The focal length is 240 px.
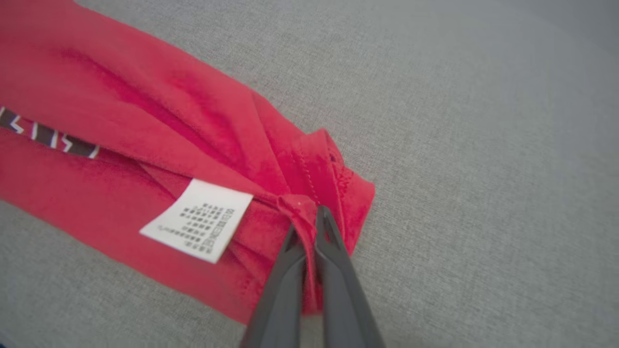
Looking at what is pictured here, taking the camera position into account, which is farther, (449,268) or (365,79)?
(365,79)

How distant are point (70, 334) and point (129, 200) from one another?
0.200 feet

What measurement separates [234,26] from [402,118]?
13.3 centimetres

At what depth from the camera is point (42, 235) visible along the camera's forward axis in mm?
108

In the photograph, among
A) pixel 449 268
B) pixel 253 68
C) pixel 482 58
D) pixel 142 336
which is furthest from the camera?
pixel 482 58

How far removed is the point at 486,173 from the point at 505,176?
13 mm

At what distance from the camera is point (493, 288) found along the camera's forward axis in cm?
11.6

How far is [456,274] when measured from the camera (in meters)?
0.117

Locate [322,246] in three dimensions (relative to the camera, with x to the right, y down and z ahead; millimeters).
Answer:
(4, 23, 74)

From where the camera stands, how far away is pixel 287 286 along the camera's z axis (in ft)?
0.206

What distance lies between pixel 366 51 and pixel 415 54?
0.124 feet

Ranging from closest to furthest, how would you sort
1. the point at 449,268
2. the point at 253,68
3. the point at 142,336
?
the point at 142,336, the point at 449,268, the point at 253,68

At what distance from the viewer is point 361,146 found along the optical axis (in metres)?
0.138

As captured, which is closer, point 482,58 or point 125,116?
point 125,116

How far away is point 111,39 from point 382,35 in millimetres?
180

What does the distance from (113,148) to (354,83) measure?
13.8 cm

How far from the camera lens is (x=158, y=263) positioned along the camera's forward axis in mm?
106

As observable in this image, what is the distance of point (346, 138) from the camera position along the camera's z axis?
0.139 m

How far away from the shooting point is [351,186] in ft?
0.371

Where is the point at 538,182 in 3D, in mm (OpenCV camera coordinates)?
(141, 6, 141)

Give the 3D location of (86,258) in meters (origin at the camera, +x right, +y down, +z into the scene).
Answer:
(-0.103, 0.040, 0.106)

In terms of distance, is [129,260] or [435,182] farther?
[435,182]

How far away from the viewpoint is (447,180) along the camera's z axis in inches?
5.34
